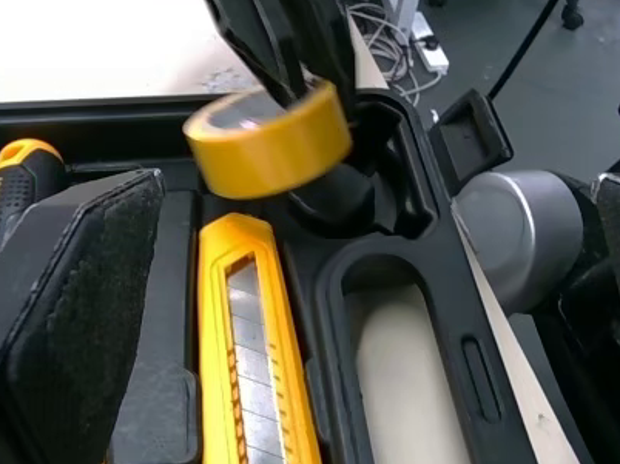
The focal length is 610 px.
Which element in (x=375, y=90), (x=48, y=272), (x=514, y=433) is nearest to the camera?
(x=48, y=272)

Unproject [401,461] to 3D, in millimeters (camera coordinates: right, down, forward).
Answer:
(26, 66, 170)

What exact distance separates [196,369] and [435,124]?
0.398 ft

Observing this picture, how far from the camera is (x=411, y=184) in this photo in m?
0.211

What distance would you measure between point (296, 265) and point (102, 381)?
12.0 centimetres

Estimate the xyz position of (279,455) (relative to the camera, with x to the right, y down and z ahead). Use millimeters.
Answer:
(-8, 59, 159)

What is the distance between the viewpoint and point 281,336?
0.584 feet

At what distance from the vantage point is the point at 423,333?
0.641ft

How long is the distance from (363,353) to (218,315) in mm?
48

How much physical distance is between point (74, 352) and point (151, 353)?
0.111 metres

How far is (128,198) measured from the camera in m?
0.086

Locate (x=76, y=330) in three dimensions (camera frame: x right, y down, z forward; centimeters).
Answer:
(-2.6, 1.1, 6.9)

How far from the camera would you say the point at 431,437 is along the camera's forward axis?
174mm

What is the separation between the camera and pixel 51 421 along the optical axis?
0.211 ft

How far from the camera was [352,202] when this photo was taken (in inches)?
8.28

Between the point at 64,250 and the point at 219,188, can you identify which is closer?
the point at 64,250

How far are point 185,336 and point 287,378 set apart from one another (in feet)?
0.108

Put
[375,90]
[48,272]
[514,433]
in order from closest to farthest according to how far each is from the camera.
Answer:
1. [48,272]
2. [514,433]
3. [375,90]

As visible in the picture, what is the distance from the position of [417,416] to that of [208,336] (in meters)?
0.066

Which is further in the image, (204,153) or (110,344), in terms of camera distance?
(204,153)

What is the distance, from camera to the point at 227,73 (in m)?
0.295

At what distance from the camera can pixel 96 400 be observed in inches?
2.91

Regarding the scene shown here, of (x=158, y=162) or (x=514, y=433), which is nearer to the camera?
(x=514, y=433)
